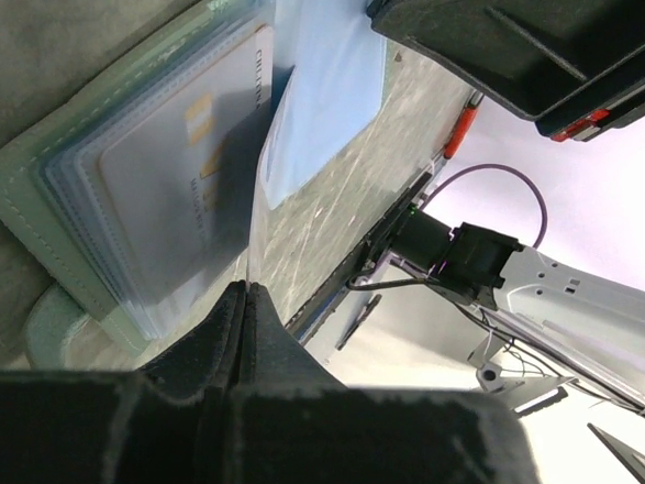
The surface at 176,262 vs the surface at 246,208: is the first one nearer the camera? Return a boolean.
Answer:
True
